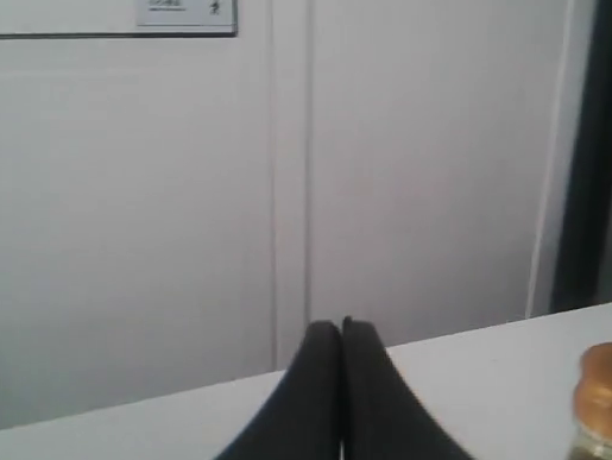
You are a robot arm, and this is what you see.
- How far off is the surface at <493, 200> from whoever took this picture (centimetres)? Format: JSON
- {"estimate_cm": 117.2}
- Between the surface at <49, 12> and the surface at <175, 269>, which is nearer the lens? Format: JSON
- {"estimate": "surface at <49, 12>"}
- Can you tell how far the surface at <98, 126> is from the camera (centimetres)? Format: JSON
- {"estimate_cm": 88.3}
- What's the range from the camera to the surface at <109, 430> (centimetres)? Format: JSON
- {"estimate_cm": 62.4}
